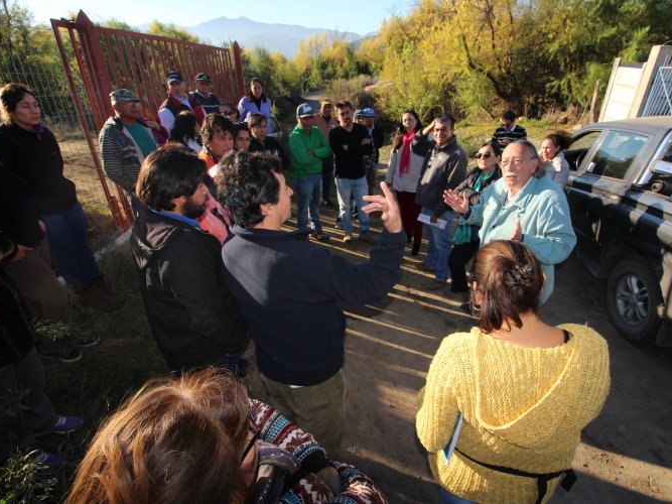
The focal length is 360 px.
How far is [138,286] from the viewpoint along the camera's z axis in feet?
13.7

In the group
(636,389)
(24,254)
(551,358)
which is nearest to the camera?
(551,358)

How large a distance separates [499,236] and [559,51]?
48.2 ft

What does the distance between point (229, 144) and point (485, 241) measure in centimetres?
245

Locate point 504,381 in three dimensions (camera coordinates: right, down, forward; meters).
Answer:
(0.56, 0.43, 1.17)

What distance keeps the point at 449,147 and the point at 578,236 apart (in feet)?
6.20

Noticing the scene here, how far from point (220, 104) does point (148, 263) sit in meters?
5.86

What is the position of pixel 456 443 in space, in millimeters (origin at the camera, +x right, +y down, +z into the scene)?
(484, 762, 1412)

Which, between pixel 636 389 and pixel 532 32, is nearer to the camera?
pixel 636 389

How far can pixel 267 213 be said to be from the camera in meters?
1.59

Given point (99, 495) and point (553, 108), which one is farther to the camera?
point (553, 108)

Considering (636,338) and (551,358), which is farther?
(636,338)

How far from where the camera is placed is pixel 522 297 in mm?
1217

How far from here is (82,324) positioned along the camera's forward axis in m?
3.54

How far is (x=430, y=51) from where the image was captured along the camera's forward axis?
1607 cm

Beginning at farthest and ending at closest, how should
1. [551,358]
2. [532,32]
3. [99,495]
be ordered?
1. [532,32]
2. [551,358]
3. [99,495]

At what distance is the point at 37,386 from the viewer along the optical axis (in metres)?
2.23

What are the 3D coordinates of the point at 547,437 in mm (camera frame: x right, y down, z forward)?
(714, 626, 1181)

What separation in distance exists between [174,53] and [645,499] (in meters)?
7.96

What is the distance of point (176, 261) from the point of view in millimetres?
1803

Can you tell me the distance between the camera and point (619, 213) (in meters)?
3.41

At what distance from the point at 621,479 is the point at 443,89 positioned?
17052 mm

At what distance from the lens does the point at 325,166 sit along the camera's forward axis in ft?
22.1
